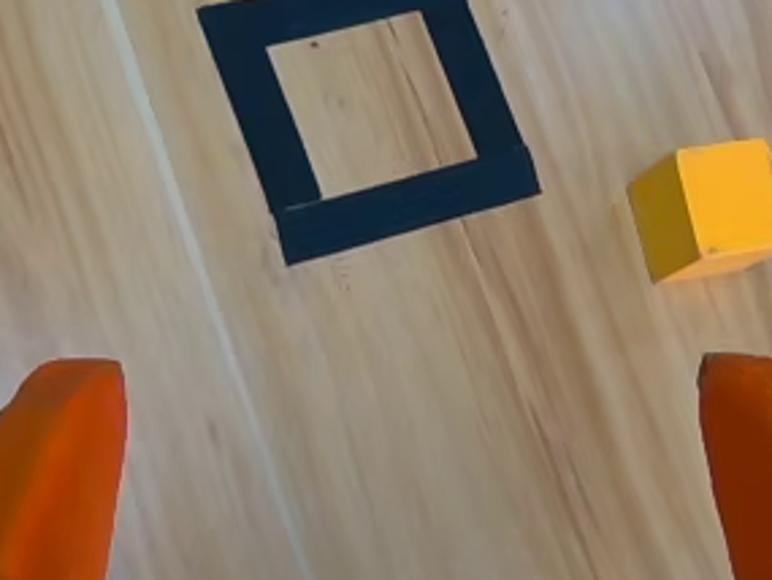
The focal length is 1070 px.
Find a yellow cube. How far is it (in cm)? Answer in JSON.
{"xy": [708, 210], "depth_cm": 37.2}
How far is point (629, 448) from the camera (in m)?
0.390
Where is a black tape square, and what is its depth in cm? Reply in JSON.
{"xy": [315, 229], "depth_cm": 38.1}
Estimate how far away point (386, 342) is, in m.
0.379
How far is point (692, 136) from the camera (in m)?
0.422
